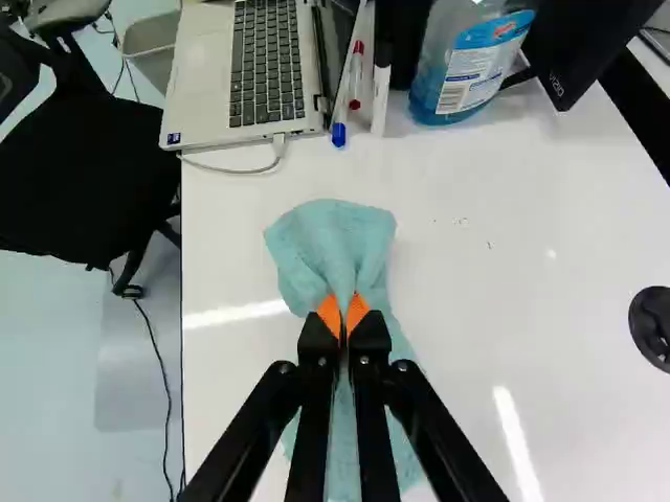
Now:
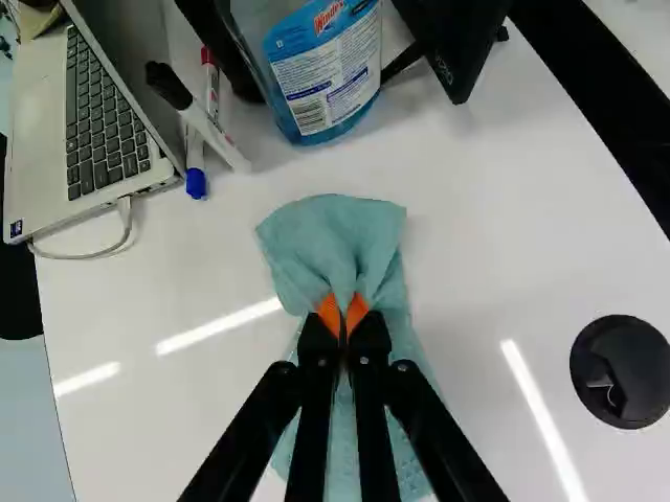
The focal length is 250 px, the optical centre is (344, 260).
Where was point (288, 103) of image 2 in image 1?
[444, 83]
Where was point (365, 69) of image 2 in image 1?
[500, 74]
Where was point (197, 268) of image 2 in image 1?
[330, 196]
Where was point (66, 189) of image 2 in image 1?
[228, 118]
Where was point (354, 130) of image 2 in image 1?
[466, 121]
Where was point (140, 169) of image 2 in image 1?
[296, 116]
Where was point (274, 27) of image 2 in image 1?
[471, 25]
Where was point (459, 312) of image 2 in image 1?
[544, 263]
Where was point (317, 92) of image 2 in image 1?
[467, 80]
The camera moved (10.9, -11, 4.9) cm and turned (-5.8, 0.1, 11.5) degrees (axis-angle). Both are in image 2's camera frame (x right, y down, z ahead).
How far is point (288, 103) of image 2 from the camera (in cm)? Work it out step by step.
Same point in image 1: (444, 83)
Lens distortion: small
Corrected for the turn = (444, 83) rotated by (5.8, -0.1, -11.5) degrees = (409, 24)
Parallax in x = 409 - 288 = 121 px
Pixels from centre = 409 - 344 = 65 px
Depth = (focal length · move right - pixels from centre · move ahead) / parallax = (250 · 10.9 - 65 · 4.9) / 121 = (2725 - 318.5) / 121 = 2406.5 / 121 = 19.9 cm
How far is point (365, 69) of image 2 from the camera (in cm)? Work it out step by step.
Same point in image 1: (500, 74)
Lens distortion: small
Corrected for the turn = (500, 74) rotated by (5.8, -0.1, -11.5) degrees = (467, 0)
Parallax in x = 467 - 365 = 102 px
Pixels from centre = 467 - 344 = 123 px
Depth = (focal length · move right - pixels from centre · move ahead) / parallax = (250 · 10.9 - 123 · 4.9) / 102 = (2725 - 602.7) / 102 = 2122.3 / 102 = 20.8 cm
